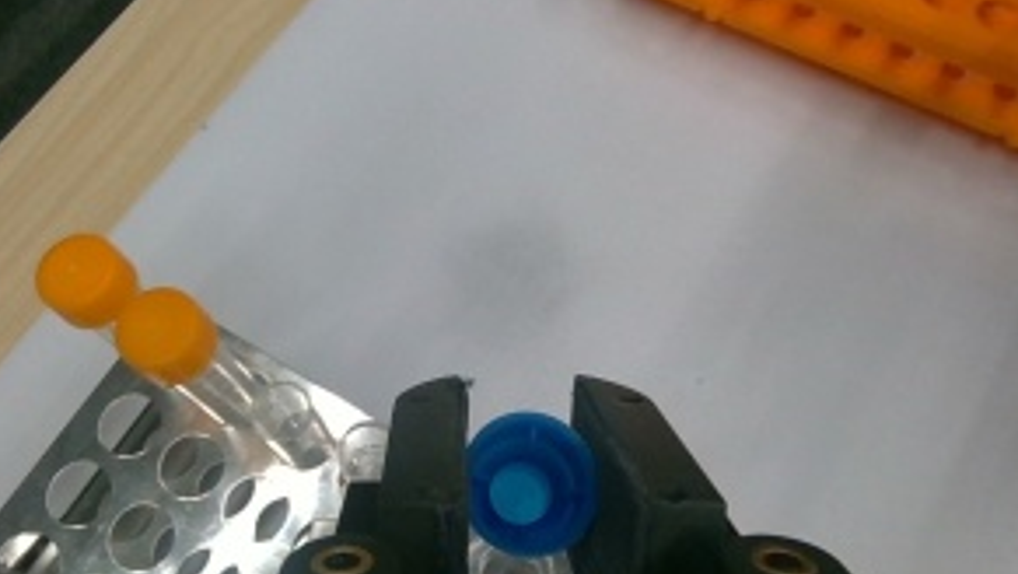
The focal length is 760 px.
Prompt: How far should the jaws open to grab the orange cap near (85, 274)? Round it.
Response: 2cm

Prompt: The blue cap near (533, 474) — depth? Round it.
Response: 9cm

